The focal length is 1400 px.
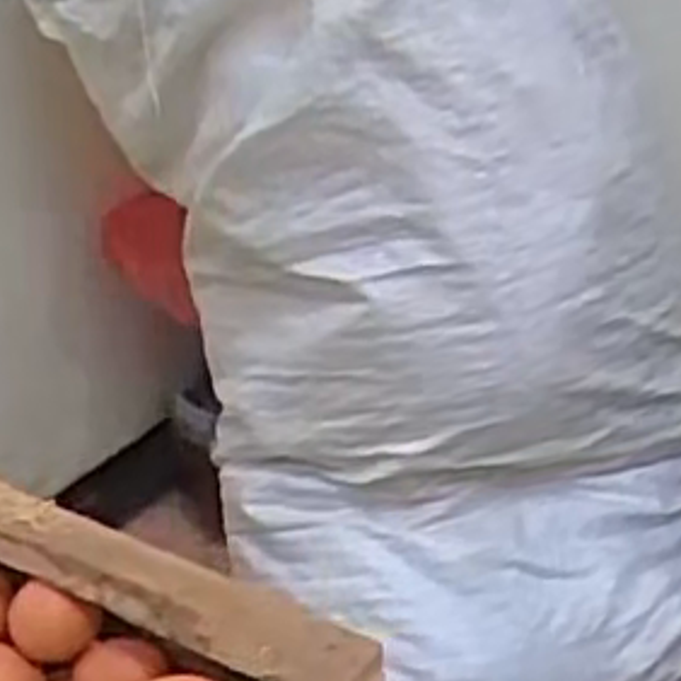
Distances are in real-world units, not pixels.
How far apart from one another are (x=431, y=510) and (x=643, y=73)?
395 millimetres

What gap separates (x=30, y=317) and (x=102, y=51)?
0.361 metres

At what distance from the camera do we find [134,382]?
1.546 metres

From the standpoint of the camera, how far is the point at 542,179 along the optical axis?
3.385ft

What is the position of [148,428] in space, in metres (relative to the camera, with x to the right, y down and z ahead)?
(-0.217, 0.101, 1.598)

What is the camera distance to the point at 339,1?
3.168 ft

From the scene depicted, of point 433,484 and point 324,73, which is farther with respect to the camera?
point 433,484

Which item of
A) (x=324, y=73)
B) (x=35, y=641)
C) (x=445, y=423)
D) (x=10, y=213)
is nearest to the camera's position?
(x=35, y=641)

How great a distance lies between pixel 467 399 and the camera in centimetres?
108.1

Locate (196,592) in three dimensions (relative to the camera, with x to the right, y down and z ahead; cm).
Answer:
(-6.6, 11.6, 64.3)

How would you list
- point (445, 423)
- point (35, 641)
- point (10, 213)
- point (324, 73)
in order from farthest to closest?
point (10, 213) → point (445, 423) → point (324, 73) → point (35, 641)

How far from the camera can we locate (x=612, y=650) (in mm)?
1130

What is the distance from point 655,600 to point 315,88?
51.5 centimetres

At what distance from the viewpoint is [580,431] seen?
1.147 m

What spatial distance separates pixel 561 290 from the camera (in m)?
1.068

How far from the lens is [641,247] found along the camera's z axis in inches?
45.20

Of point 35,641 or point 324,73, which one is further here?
point 324,73

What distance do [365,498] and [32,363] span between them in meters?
0.484

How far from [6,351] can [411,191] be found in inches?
23.80

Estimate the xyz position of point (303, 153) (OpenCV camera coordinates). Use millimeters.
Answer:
(-26, -133, 1022)

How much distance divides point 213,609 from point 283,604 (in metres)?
0.032

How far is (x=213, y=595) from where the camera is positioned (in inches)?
25.36
